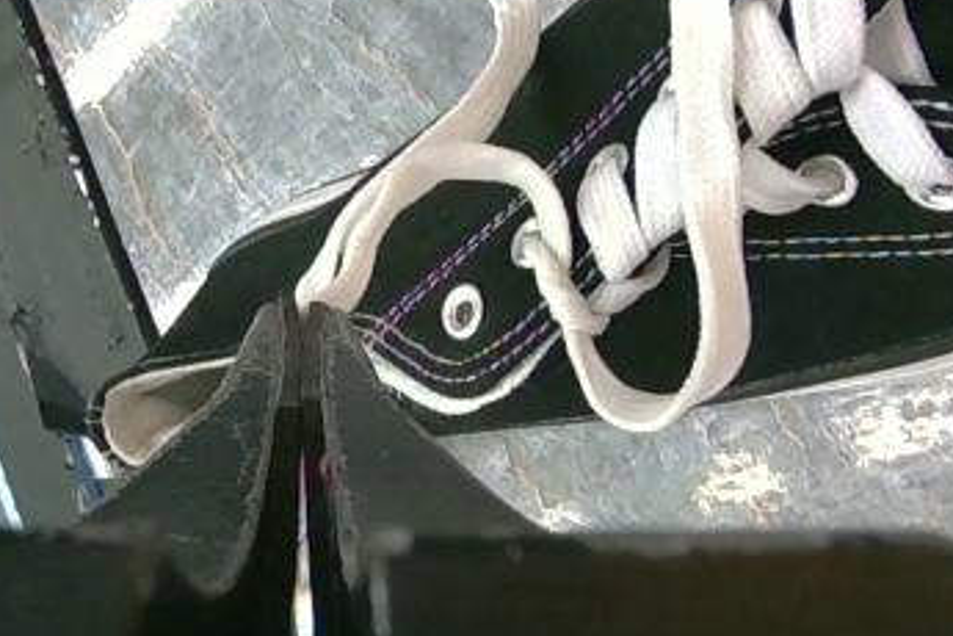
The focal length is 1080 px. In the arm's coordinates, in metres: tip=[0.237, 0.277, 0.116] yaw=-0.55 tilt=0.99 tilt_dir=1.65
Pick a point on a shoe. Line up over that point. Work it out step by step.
Shoe: at (899, 136)
Where the gripper would land: (491, 279)
Offset right in the image ≈ 0.058 m
Offset up in the image ≈ 0.025 m
Image right, in the arm's axes = (cos(yaw), sin(yaw)) = (cos(-0.55), sin(-0.55)) = (0.853, -0.523)
Image up, in the arm's axes = (-sin(yaw), cos(yaw)) = (0.523, 0.853)
Move = offset right · image right + offset up · image up = 0.058 · (0.853, -0.523) + 0.025 · (0.523, 0.853) = (0.063, -0.009) m
Target = tip + move = (0.237, 0.277) + (0.063, -0.009) = (0.300, 0.268) m
Distance to move = √(0.063² + (-0.009)²) = 0.064 m
Lined up already (within 0.02 m)? 0.064 ≥ 0.02, so no
